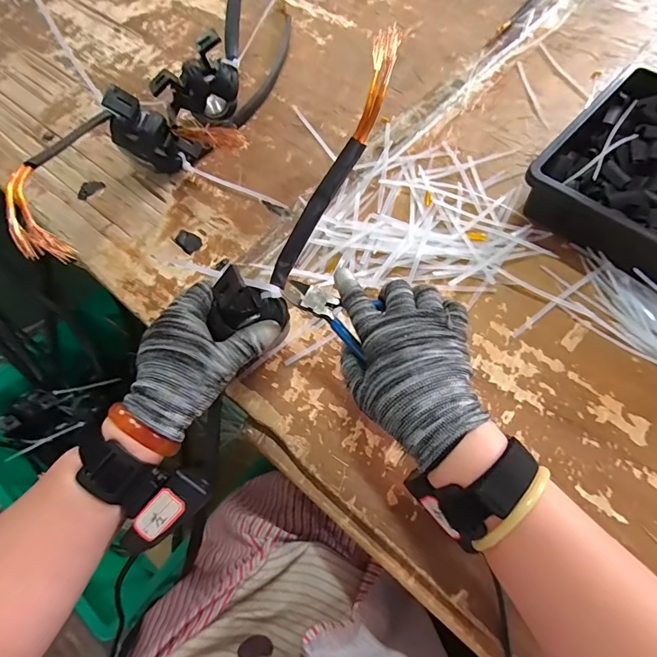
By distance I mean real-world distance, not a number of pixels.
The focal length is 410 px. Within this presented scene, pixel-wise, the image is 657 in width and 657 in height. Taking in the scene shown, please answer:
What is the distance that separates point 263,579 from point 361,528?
0.412 ft

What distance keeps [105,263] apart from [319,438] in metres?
0.306

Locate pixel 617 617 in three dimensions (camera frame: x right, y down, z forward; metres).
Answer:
(0.154, 0.154, 0.214)

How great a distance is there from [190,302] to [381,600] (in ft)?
1.217

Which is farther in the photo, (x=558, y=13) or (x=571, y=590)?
(x=558, y=13)

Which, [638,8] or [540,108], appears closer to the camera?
[540,108]

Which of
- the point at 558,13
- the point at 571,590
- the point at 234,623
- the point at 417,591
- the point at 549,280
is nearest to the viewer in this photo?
the point at 571,590

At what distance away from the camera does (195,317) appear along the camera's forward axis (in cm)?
33.8

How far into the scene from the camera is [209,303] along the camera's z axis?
0.353 meters

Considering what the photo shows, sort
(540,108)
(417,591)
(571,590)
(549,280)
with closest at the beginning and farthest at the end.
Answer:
(571,590)
(417,591)
(549,280)
(540,108)

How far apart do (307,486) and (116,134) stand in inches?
16.92

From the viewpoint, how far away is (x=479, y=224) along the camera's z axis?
18.30 inches

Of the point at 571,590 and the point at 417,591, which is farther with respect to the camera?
the point at 417,591

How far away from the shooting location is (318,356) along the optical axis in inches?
16.00

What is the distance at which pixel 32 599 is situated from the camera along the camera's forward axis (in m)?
0.273

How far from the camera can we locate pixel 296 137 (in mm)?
538

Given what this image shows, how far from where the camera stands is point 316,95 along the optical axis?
0.570 m

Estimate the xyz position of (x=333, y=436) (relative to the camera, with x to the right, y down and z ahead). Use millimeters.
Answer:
(5, 99, 372)

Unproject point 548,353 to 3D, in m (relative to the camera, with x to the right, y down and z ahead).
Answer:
(0.215, 0.025, 0.399)

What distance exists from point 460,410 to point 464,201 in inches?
11.78

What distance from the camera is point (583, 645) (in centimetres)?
22.2

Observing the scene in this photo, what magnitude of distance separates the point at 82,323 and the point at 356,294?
0.760 meters

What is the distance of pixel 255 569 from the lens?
39.7cm
